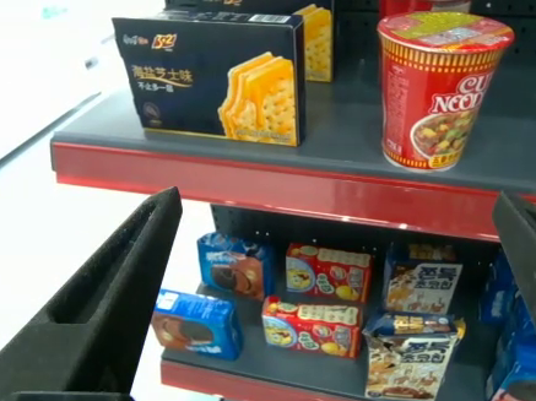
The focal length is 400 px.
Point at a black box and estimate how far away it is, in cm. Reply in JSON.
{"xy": [214, 61], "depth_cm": 34.5}
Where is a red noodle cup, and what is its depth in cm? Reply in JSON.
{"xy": [443, 47], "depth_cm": 27.4}
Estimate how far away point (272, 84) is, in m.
0.345
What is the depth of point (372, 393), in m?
0.582
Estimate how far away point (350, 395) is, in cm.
59.3
